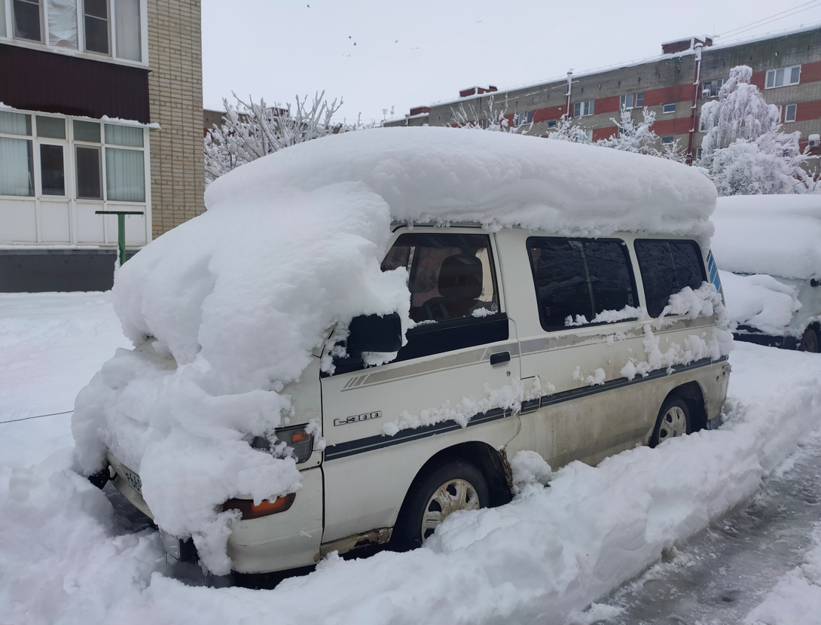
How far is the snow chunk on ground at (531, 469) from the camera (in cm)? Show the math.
Opposite edges: (520, 451), (520, 494)
Actual size ≈ 25.9 cm
Size in pixels = 494 - 451 = 43 px
Focal length ≈ 580 px
Distance = focal length × actual size / size in pixels = 580 × 25.9 / 43 = 349.3 cm
